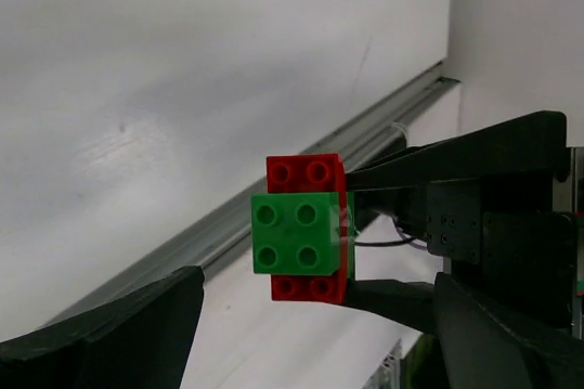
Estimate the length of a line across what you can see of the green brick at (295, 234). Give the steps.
True size ≈ 3.2 cm
Opposite edges: (295, 193), (295, 274)
Size in the image = 274 - 193 = 81 px
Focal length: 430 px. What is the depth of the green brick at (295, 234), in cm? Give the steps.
Depth = focal length × true size / size in the image = 430 × 3.2 / 81 = 17.0 cm
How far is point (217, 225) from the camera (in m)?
0.426
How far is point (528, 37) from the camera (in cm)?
64.2
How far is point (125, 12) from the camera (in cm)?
29.1
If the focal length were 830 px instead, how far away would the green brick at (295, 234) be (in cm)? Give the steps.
Depth = focal length × true size / size in the image = 830 × 3.2 / 81 = 32.8 cm
